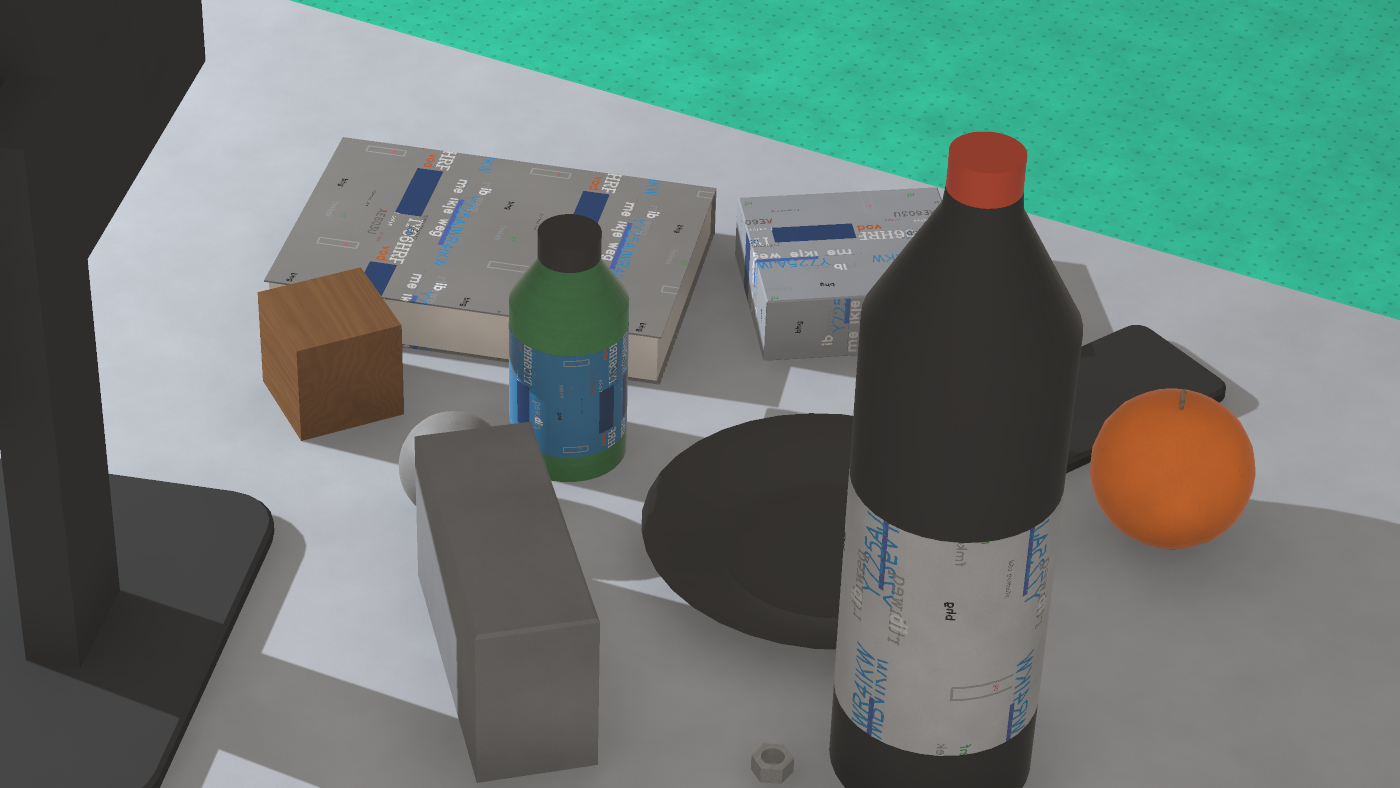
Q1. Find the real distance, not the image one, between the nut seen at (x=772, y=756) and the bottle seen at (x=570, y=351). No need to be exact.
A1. Approx. 0.2 metres.

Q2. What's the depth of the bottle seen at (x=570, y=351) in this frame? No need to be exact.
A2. Approx. 1.5 metres.

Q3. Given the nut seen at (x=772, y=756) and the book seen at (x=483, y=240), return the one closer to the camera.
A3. The nut.

